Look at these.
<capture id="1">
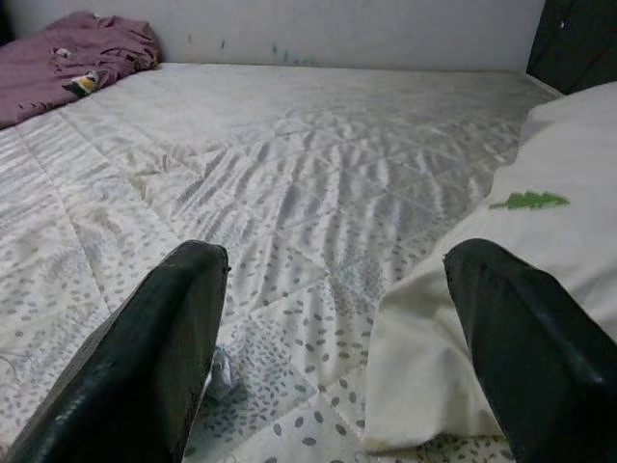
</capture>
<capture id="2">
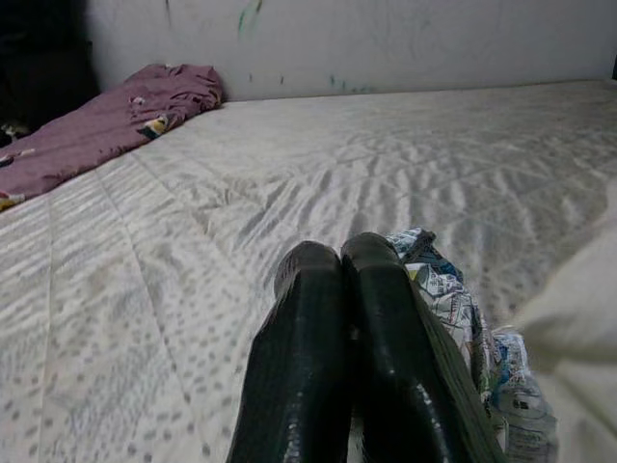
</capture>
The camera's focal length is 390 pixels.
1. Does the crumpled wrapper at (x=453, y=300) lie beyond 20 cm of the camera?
Nope.
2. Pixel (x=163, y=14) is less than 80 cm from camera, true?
Nope.
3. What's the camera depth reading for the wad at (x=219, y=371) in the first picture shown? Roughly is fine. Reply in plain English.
It's about 28 cm away.
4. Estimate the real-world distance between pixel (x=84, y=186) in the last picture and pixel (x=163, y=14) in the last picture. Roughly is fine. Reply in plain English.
Around 94 cm, point to point.
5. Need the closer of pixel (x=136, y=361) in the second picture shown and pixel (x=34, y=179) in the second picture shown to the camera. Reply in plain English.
Pixel (x=136, y=361) in the second picture shown is the nearer one.
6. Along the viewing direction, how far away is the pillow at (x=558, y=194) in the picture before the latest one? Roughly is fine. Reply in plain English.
28 cm or so.
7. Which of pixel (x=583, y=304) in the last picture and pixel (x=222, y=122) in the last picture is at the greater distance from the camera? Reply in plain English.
Pixel (x=222, y=122) in the last picture is farther.
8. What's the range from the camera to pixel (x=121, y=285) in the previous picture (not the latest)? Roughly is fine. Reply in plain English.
39 cm or so.
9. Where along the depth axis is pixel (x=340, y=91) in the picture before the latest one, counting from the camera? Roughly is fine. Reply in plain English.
Its depth is about 106 cm.
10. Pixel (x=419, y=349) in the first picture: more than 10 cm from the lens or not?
Yep.
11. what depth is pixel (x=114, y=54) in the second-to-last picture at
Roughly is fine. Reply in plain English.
Approximately 122 cm.
